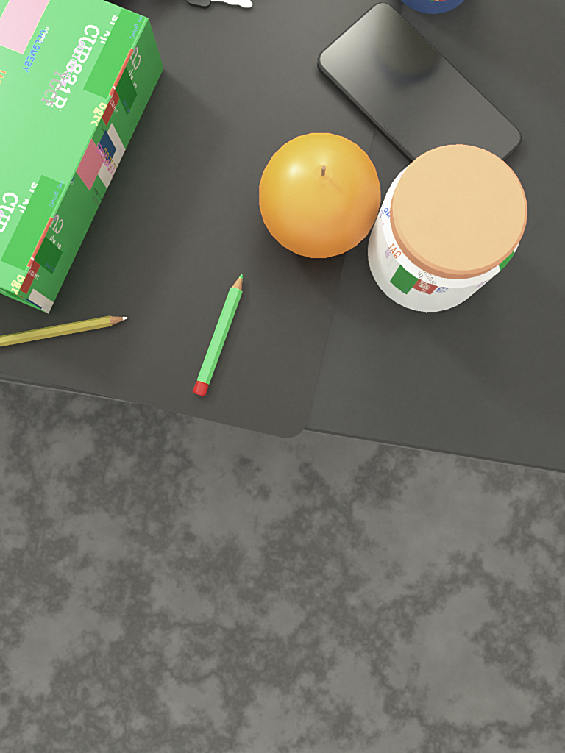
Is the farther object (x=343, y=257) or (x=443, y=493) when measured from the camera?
(x=443, y=493)

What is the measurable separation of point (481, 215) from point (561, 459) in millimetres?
189

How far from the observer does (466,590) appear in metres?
1.109

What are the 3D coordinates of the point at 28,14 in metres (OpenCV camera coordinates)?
(-0.167, -0.239, 0.456)

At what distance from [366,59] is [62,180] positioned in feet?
0.781

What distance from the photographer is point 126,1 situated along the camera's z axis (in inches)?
20.54

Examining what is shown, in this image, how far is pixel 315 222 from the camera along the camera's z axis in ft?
1.424

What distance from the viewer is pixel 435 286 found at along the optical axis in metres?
0.422

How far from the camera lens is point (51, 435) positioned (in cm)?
113.5

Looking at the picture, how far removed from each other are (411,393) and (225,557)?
2.324 ft

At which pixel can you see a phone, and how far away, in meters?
[412, 88], 0.506 meters

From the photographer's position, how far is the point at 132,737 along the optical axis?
1.082 m

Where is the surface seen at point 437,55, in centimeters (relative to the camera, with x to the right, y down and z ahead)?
(11.4, -23.6, 50.9)

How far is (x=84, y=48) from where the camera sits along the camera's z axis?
1.486 feet

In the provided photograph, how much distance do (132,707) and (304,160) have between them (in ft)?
3.148

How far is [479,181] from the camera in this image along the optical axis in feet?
1.332

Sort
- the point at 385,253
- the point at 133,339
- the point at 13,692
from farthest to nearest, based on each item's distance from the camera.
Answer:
the point at 13,692 > the point at 133,339 > the point at 385,253

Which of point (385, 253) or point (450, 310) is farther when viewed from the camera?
point (450, 310)
